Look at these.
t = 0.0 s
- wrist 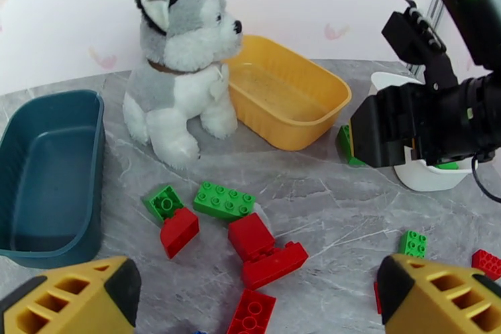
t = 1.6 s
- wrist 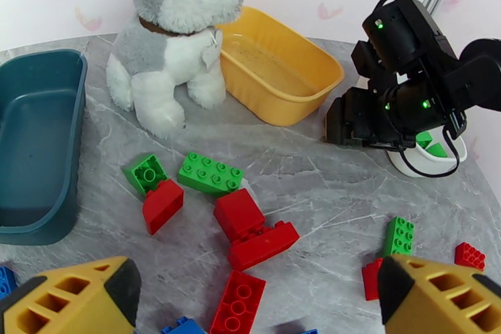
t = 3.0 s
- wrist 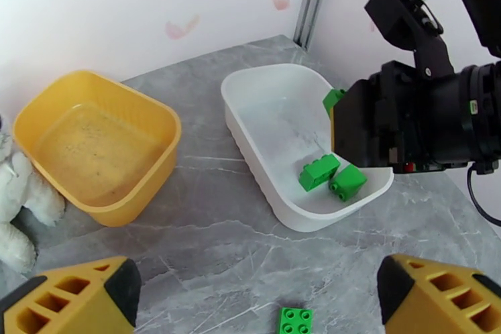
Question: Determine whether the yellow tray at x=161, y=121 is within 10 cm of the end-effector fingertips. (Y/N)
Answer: N

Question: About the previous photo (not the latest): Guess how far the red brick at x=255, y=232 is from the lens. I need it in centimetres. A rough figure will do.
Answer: 25 cm

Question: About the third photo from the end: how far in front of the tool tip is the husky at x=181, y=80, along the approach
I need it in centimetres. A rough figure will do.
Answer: 24 cm

